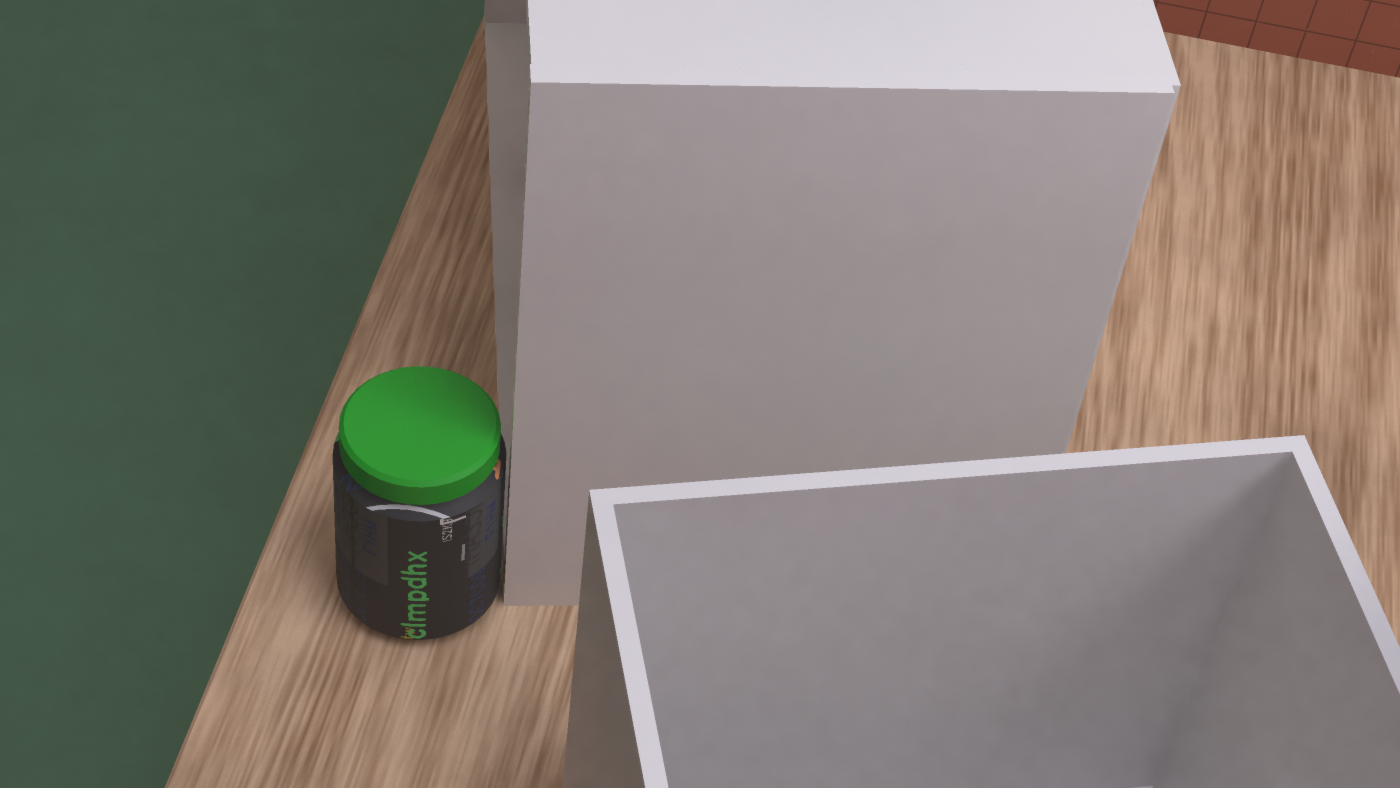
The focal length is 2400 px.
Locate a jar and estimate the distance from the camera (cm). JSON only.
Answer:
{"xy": [419, 502], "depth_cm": 96.6}

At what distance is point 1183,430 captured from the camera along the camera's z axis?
116.2 centimetres

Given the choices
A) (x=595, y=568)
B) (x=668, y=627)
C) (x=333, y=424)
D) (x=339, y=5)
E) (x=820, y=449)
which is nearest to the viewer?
(x=595, y=568)

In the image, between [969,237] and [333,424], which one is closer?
[969,237]

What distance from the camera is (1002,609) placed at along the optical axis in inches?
35.43

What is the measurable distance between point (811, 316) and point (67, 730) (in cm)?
101.2

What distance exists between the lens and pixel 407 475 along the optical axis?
96.0 centimetres

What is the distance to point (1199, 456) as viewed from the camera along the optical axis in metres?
0.852

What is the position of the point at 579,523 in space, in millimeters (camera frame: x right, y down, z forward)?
(-51, 55, 1015)

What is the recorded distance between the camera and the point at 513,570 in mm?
1035

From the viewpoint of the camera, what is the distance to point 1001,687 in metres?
0.940

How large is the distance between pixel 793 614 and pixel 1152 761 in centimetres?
21.1

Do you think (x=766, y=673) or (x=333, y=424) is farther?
(x=333, y=424)

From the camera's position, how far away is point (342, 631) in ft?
3.400

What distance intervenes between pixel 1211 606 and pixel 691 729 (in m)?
0.205

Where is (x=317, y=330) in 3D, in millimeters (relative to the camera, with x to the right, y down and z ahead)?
(-327, -54, 2054)

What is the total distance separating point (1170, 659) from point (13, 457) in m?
1.230

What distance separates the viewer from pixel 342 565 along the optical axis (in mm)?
1021
